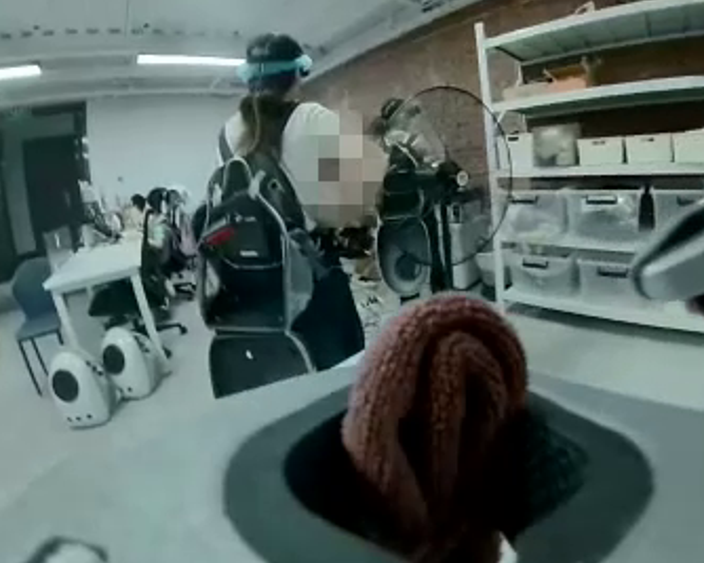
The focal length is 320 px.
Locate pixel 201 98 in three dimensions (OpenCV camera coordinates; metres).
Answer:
(-2.594, -2.799, 4.584)

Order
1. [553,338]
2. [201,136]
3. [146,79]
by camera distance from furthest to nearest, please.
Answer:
[201,136]
[146,79]
[553,338]

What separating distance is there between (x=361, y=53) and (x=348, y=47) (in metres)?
0.283

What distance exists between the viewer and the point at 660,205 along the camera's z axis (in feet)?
3.505

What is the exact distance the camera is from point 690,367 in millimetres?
1072

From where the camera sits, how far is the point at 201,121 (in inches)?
185.41

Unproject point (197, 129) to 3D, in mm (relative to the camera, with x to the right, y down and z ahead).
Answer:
(-2605, -2291, 4713)

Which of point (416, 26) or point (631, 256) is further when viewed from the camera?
point (416, 26)

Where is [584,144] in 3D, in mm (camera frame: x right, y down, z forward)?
(1234, -701, 1293)

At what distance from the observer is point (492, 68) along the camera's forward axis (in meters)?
2.060

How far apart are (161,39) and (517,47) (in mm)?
3762

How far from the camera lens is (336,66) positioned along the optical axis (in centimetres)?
368.4

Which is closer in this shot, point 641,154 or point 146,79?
point 641,154

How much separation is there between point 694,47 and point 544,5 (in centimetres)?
118.1

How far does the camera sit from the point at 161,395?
1947 mm

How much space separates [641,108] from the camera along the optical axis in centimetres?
126.7

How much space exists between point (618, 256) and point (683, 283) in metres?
1.809

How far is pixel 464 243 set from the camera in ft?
8.271

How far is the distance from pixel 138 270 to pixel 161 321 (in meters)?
1.164

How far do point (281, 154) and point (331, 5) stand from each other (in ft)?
10.191

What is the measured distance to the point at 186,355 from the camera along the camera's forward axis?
240.8cm

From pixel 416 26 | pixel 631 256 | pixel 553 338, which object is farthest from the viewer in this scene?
pixel 416 26

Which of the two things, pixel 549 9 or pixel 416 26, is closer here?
pixel 549 9
